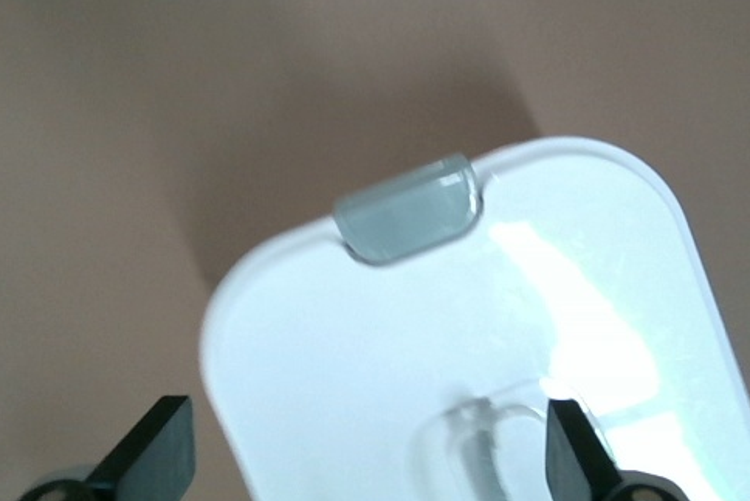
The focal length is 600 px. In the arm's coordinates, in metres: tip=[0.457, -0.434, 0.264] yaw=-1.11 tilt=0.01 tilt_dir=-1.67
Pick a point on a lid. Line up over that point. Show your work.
Lid: pixel (391, 345)
Where the gripper would land: (384, 315)
Gap right in the picture ≈ 0.003 m
Gap up in the picture ≈ -0.015 m
Picture right, in the arm's axes = (cos(yaw), sin(yaw)) = (cos(-1.11), sin(-1.11)) = (0.445, -0.896)
Picture up, in the arm's axes = (-sin(yaw), cos(yaw)) = (0.896, 0.445)
Move = gap right × picture right + gap up × picture up = 0.003 × (0.445, -0.896) + (-0.015) × (0.896, 0.445) = (-0.012, -0.009) m
New position = tip + move = (0.457, -0.434) + (-0.012, -0.009) = (0.445, -0.443) m
Distance to move = √((-0.012)² + (-0.009)²) = 0.015 m
Lined up already (within 0.02 m)? 0.015 < 0.02, so yes
